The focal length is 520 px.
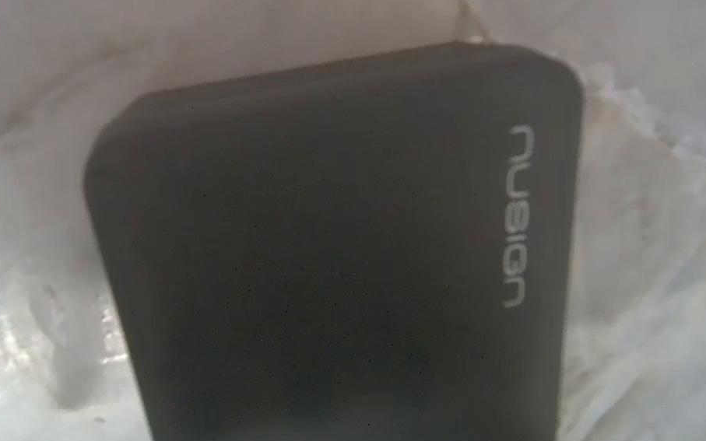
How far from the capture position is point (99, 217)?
6.7cm

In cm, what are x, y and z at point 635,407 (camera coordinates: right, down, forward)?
(6.8, 4.3, 14.2)

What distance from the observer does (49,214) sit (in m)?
0.088

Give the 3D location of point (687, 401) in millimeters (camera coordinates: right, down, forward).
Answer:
(82, 42, 145)

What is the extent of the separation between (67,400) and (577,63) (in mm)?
118

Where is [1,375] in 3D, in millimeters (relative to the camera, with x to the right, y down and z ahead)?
(-71, 29, 97)

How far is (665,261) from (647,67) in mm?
42

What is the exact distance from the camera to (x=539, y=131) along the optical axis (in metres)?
0.076

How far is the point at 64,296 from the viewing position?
3.71 inches

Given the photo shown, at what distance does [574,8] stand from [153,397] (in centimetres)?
9.5

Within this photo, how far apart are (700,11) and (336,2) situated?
2.69 inches

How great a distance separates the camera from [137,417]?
0.108 m

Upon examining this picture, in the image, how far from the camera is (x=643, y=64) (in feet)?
0.349

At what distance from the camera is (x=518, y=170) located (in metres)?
0.077

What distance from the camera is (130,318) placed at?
73 mm

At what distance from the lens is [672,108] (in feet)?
0.366
